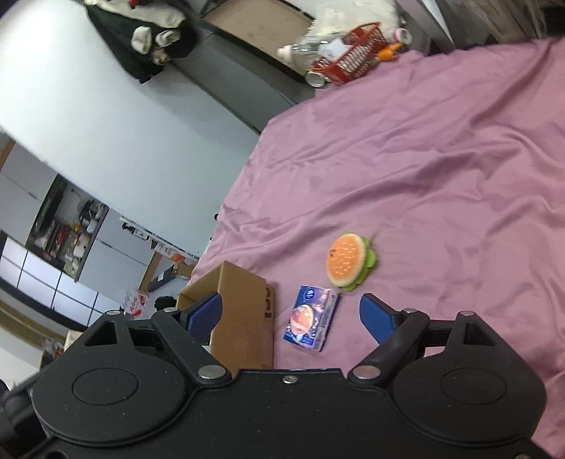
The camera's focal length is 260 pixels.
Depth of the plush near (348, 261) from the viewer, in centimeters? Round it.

~27 centimeters

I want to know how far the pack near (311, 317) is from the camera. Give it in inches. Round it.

~11 inches

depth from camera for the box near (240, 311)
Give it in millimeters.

~320 millimeters

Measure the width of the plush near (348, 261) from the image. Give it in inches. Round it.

~2 inches

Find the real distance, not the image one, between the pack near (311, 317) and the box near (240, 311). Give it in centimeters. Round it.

~10 centimeters

